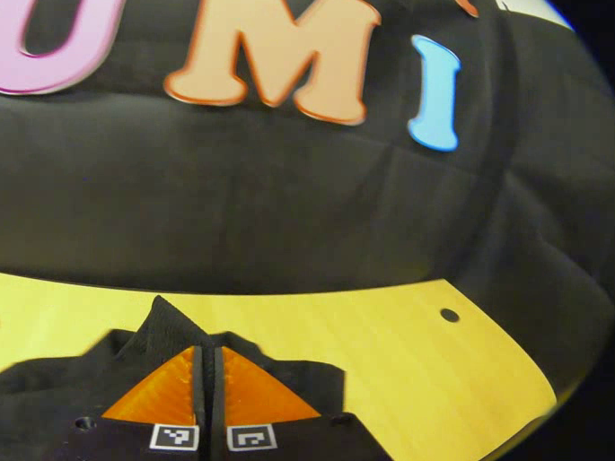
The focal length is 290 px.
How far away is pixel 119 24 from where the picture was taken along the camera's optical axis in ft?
0.74

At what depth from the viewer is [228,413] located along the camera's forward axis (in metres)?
0.08

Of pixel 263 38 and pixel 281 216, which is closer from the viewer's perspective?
pixel 263 38

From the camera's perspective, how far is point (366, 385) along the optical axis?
14.16 inches

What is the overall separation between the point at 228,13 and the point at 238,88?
13.9 cm

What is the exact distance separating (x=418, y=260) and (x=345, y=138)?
384mm

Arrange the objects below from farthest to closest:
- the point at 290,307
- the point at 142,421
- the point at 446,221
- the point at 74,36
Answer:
1. the point at 446,221
2. the point at 290,307
3. the point at 74,36
4. the point at 142,421

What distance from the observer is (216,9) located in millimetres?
272

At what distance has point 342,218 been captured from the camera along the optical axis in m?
0.52

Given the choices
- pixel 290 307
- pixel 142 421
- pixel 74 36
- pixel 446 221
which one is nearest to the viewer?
pixel 142 421

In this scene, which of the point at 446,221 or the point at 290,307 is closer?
the point at 290,307

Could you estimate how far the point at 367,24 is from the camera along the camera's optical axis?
36.8 cm

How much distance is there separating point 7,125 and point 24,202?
0.461 feet

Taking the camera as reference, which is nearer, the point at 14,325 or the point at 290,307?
the point at 14,325

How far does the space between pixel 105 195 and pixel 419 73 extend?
0.60 metres

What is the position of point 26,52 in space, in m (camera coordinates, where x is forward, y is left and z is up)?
(0.170, 0.366, 0.300)

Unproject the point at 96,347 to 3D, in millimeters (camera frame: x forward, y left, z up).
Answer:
(235, 226, -164)

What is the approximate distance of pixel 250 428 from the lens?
0.218 ft

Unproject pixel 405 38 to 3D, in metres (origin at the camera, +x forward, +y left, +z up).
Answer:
(0.406, -0.231, 0.393)

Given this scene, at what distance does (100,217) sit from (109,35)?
12.24 inches

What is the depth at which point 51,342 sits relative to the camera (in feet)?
0.72

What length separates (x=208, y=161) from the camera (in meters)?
0.37

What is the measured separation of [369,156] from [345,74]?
16.0 centimetres
